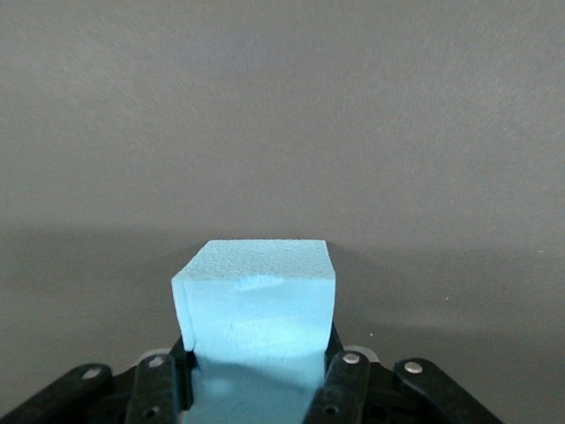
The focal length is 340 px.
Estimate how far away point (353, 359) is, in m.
0.12
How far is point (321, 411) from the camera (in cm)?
8.5
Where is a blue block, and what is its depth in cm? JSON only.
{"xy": [253, 299], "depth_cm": 13.1}
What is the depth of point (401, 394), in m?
0.10
